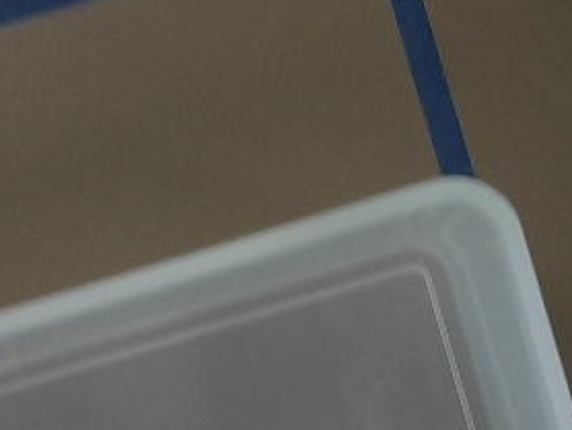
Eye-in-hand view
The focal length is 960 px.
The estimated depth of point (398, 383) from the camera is 32.7 centimetres.
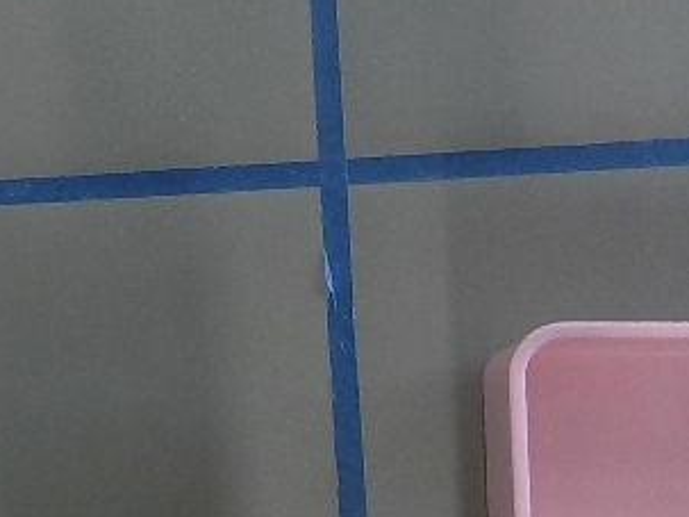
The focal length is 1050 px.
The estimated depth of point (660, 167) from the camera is 40.0 centimetres.
